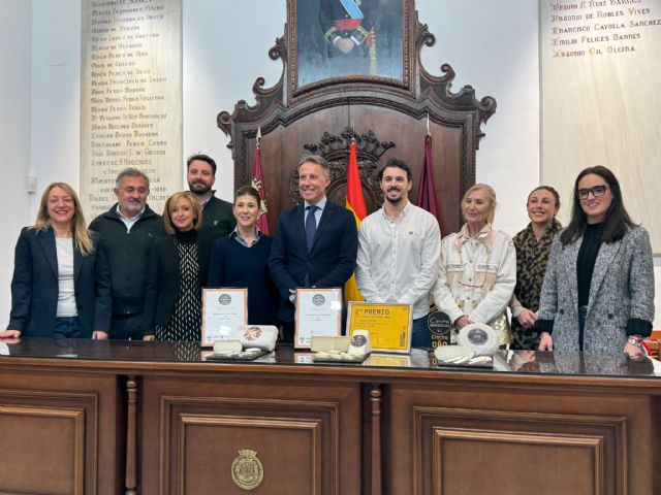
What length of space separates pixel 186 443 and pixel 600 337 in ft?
5.39

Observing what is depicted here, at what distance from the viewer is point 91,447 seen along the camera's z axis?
80.0 inches

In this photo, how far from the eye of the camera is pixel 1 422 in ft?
6.93

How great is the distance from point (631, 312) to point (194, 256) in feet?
6.62

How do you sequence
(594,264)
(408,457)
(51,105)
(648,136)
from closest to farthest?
(408,457)
(594,264)
(648,136)
(51,105)

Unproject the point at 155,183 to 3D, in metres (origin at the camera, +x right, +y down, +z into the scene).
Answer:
(-1.45, -0.54, 4.95)

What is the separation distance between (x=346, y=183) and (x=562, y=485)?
3152 mm

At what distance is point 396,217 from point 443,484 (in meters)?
1.51

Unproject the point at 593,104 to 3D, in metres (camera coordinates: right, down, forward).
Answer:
(1.85, -1.01, 4.20)

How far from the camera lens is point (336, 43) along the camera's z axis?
4.62m

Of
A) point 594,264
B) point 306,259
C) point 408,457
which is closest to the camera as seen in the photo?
point 408,457

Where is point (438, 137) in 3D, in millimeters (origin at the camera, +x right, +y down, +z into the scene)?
(804, -820, 4445)

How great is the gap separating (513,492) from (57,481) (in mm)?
1511

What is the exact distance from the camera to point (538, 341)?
3000 millimetres

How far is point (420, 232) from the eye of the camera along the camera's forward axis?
2.97m

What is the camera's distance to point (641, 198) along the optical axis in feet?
13.4

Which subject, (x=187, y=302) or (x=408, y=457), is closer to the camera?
(x=408, y=457)

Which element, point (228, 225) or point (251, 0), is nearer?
point (228, 225)

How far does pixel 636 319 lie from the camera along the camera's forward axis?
91.4 inches

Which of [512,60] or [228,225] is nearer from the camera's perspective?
[228,225]

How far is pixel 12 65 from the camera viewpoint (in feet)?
16.6

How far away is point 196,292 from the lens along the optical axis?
300 centimetres

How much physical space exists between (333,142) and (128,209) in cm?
189
